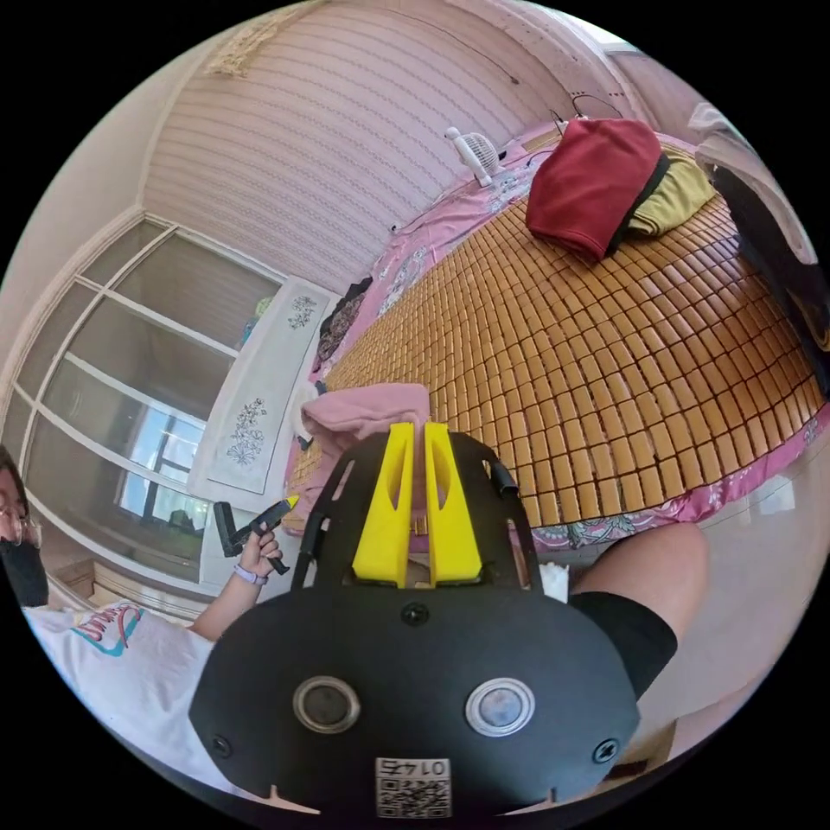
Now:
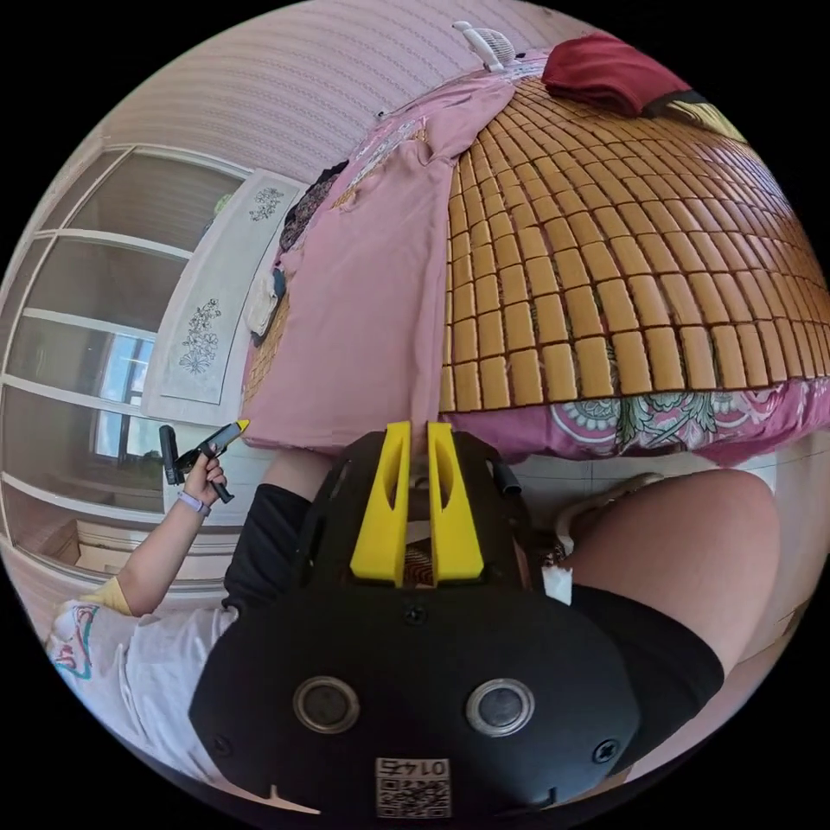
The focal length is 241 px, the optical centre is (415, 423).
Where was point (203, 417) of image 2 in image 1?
[248, 504]
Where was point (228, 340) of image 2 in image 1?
[273, 438]
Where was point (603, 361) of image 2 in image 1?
[553, 505]
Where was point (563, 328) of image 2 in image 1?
[532, 486]
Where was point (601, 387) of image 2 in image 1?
[552, 519]
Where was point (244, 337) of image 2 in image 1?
[287, 438]
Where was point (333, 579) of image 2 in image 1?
on the gripper
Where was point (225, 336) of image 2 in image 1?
[270, 434]
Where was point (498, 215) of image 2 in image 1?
[498, 397]
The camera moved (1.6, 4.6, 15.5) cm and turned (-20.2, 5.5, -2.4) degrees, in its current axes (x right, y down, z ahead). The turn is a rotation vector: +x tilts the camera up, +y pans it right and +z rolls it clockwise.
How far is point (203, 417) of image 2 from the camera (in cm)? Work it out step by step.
In image 1: (248, 504)
Lens distortion: too large to triangulate
Depth ~ 92.9 cm
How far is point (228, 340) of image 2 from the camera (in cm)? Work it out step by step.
In image 1: (273, 438)
Lens distortion: too large to triangulate
Depth ~ 100.5 cm
